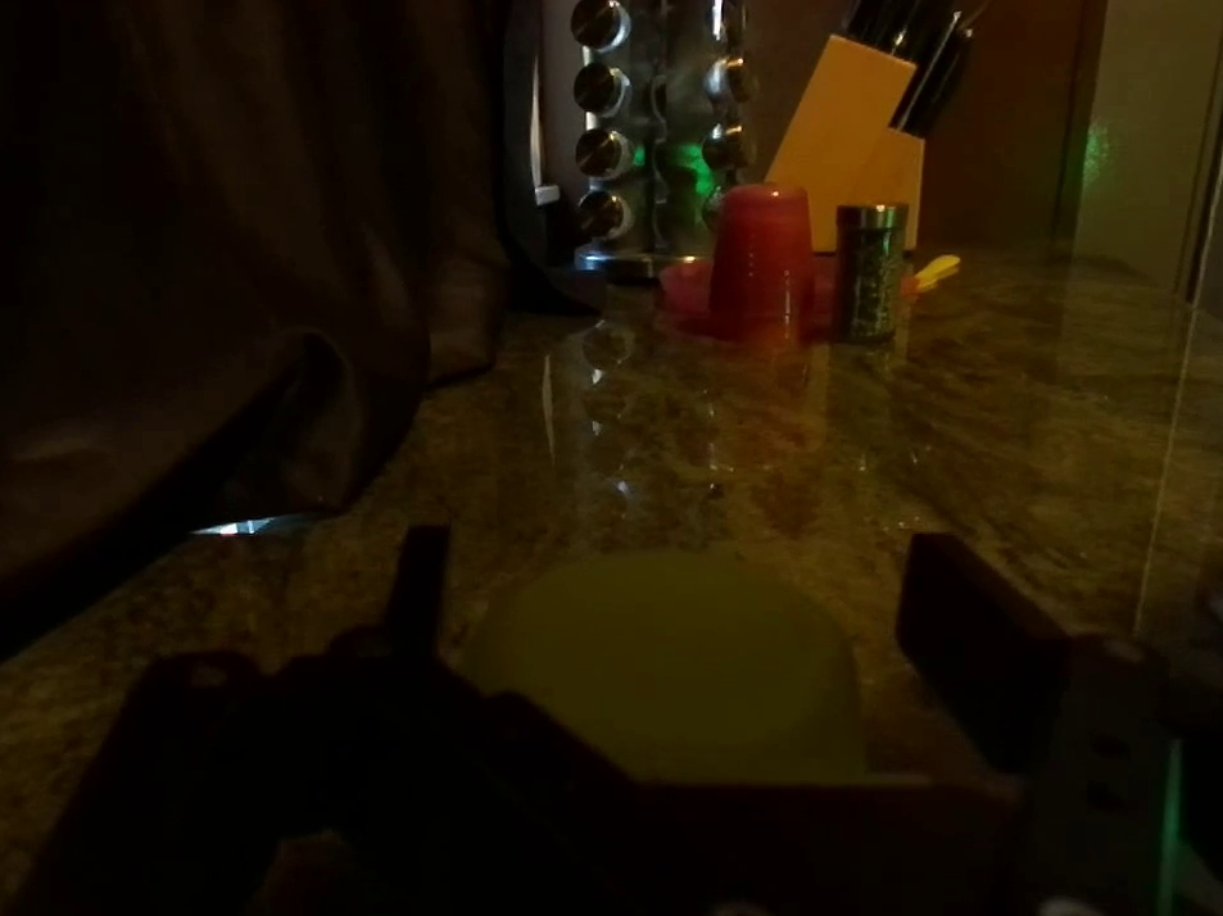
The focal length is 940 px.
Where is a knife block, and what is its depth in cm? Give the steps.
Pixel: (847, 155)
Edge pixels: (783, 141), (923, 147)
Size in pixels = √((923 - 783)² + (147 - 141)²) = 140 px
Real size ≈ 13.8 cm
Depth = focal length · real size / size in pixels = 940 · 13.8 / 140 = 92.7 cm
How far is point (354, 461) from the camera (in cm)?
42.3
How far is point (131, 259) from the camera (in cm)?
45.6
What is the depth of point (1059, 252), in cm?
94.5
